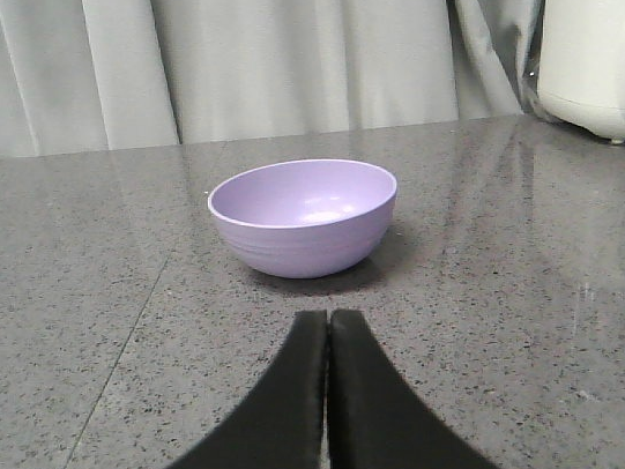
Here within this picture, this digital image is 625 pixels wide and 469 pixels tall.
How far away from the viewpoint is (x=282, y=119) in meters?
0.780

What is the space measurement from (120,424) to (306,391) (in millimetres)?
236

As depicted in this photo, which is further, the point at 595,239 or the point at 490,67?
the point at 490,67

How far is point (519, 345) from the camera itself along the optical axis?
0.316 meters

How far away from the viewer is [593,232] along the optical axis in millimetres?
432

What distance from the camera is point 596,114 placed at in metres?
0.604

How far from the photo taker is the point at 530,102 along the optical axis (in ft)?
2.426

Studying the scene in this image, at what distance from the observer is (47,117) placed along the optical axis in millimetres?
771

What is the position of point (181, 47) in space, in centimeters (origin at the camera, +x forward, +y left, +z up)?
(75.0, 17.0, 24.4)

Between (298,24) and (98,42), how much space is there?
0.251 meters

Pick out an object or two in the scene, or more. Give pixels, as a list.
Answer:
- round lavender bowl (304, 216)

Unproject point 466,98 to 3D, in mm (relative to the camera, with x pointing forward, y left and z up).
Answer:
(779, -211, 186)

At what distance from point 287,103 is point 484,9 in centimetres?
28.6

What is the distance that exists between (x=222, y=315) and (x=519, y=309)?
184mm

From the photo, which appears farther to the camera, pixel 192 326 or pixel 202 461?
pixel 192 326

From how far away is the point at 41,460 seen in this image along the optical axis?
276 mm

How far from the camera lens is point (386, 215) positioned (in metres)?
0.379
